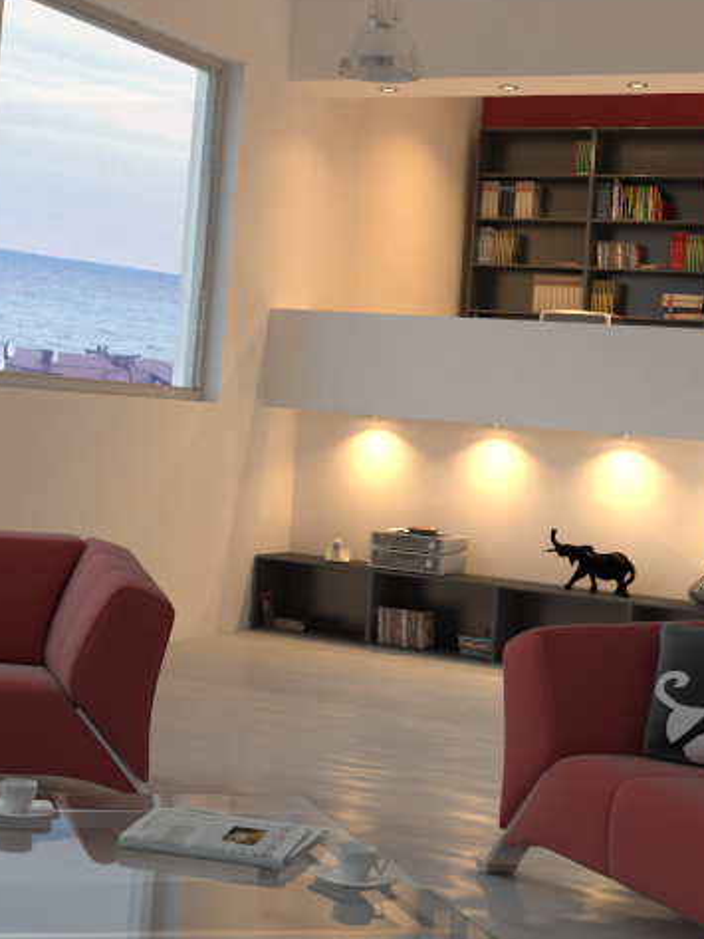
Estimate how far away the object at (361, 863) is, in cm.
343.6
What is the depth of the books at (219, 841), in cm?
365.2
